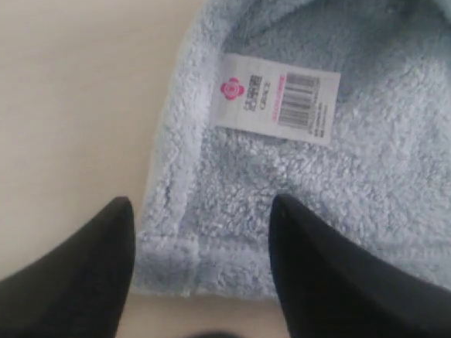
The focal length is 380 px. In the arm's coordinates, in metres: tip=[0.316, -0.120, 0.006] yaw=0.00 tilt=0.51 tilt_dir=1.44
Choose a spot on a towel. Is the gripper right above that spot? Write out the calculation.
Towel: at (372, 27)
Going straight down, the gripper lands at: (202, 234)
Offset right in the picture: about 0.071 m
Offset up in the picture: about 0.084 m
Picture right, in the arm's axes = (cos(yaw), sin(yaw)) = (cos(0.00), sin(0.00)) = (1.000, 0.000)
Picture up, in the arm's axes = (-sin(yaw), cos(yaw)) = (0.000, 1.000)
Move = offset right * picture right + offset up * picture up = 0.071 * (1.000, 0.000) + 0.084 * (0.000, 1.000) = (0.071, 0.084) m
Target = tip + move = (0.316, -0.120) + (0.071, 0.084) = (0.387, -0.036) m
Distance to move = sqrt(0.071^2 + 0.084^2) = 0.110 m
Lined up (within 0.02 m)? 0.110 >= 0.02, so no
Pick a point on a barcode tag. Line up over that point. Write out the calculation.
Barcode tag: at (262, 97)
Going straight down, the gripper lands at: (202, 234)
Offset right in the picture: about 0.023 m
Offset up in the picture: about 0.052 m
Picture right, in the arm's axes = (cos(yaw), sin(yaw)) = (cos(0.00), sin(0.00)) = (1.000, 0.000)
Picture up, in the arm's axes = (-sin(yaw), cos(yaw)) = (0.000, 1.000)
Move = offset right * picture right + offset up * picture up = 0.023 * (1.000, 0.000) + 0.052 * (0.000, 1.000) = (0.023, 0.052) m
Target = tip + move = (0.316, -0.120) + (0.023, 0.052) = (0.339, -0.068) m
Distance to move = sqrt(0.023^2 + 0.052^2) = 0.057 m
Lined up before moving (within 0.02 m)? 0.057 >= 0.02, so no
